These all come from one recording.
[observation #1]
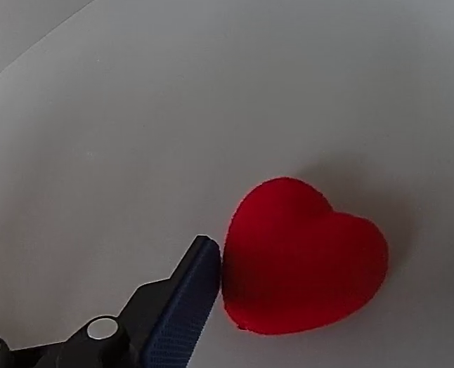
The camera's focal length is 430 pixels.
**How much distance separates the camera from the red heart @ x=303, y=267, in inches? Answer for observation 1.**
approx. 4.5 inches

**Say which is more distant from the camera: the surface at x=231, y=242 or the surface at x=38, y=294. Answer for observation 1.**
the surface at x=38, y=294

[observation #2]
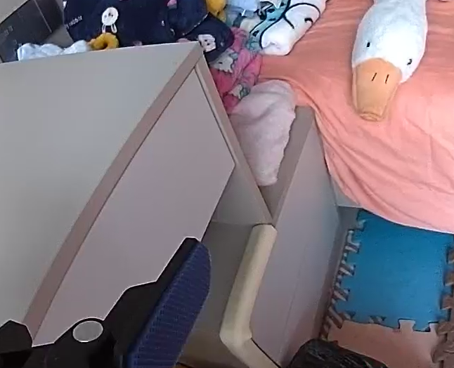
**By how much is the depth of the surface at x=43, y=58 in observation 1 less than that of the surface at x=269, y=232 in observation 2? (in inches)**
15.5 inches

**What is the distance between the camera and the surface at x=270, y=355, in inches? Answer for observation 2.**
approx. 26.9 inches

